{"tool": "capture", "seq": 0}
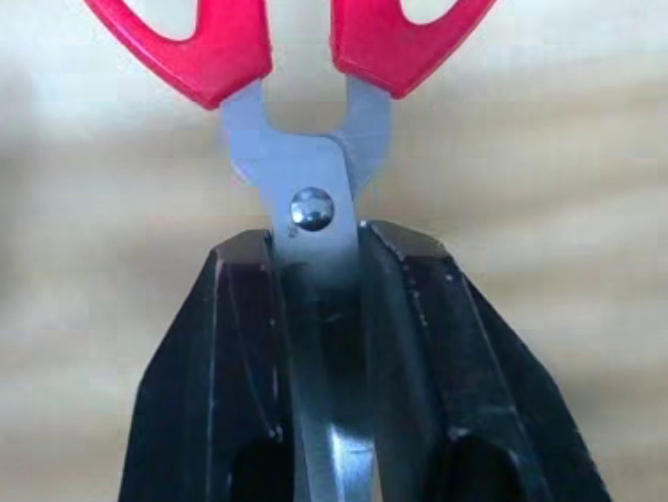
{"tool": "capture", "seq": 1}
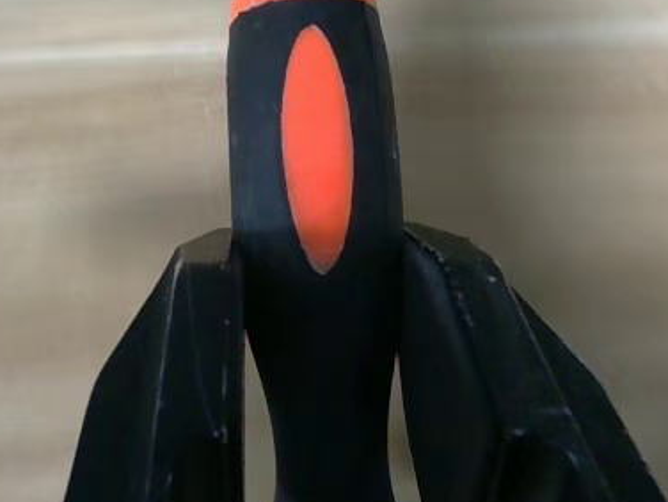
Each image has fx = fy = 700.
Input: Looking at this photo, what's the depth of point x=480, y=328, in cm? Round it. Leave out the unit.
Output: 8
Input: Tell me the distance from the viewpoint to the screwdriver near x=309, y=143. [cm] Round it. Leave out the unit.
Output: 9
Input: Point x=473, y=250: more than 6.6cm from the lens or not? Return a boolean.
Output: true
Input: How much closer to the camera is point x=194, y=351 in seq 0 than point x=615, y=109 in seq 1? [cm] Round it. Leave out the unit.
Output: 7
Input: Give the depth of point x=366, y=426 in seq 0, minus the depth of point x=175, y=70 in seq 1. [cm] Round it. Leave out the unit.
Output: -4
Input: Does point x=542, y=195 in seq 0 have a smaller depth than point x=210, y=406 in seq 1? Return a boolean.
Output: false
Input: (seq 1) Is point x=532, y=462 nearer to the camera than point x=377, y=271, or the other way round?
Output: point x=532, y=462
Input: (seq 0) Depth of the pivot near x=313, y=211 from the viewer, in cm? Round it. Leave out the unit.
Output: 10
